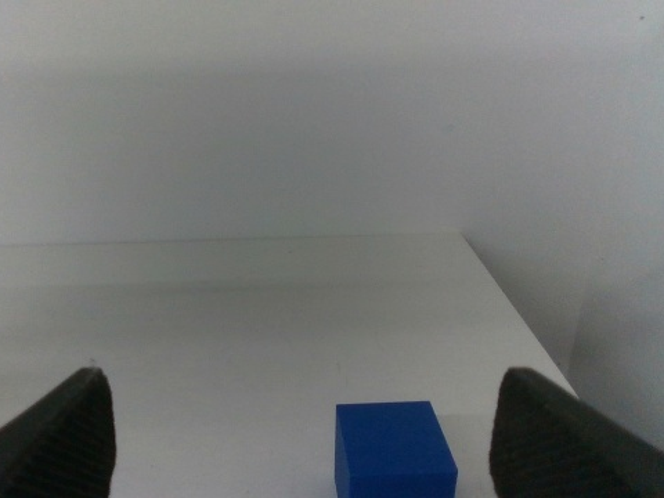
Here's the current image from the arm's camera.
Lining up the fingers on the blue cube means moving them 55mm to the right and 125mm down.
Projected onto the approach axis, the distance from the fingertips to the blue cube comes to 158mm.
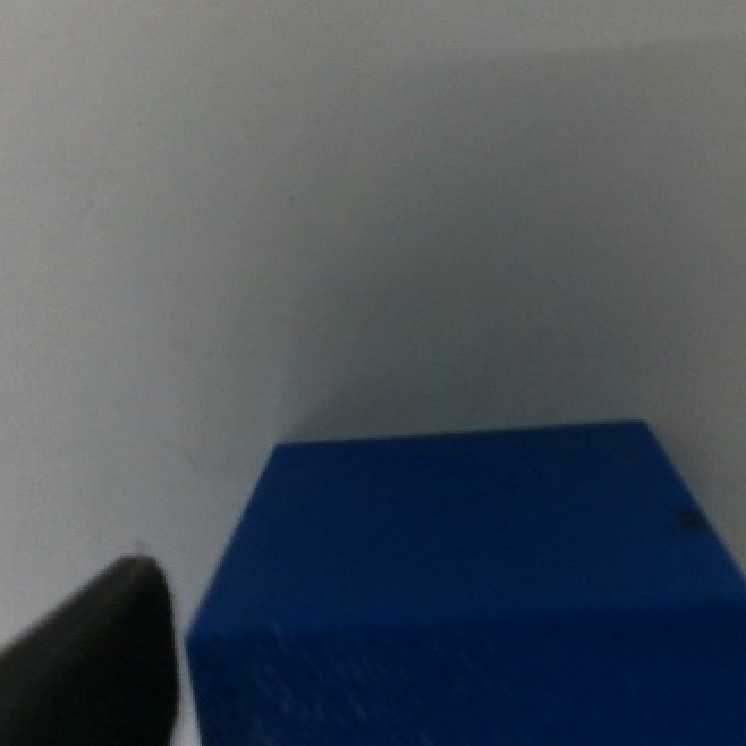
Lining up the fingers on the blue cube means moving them 1mm to the left and 14mm up.
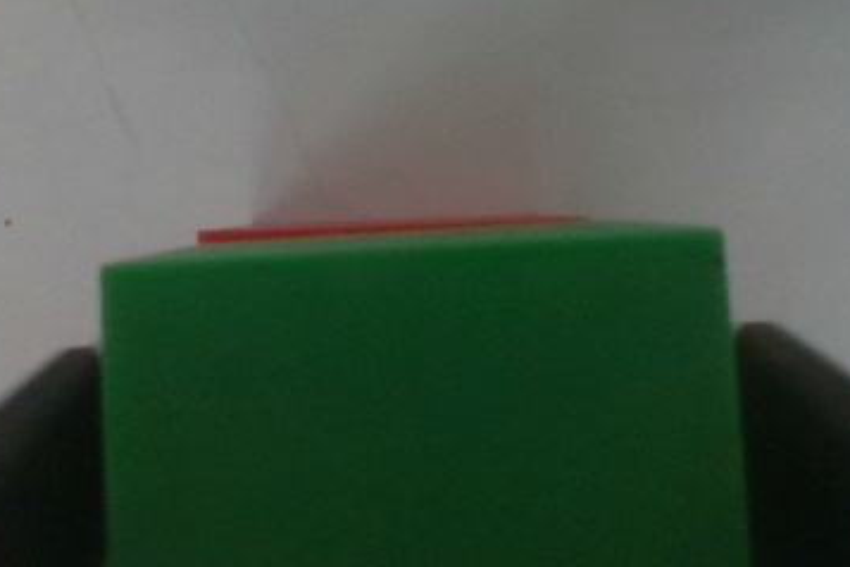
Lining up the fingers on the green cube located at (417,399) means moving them 3mm to the left and 22mm up.
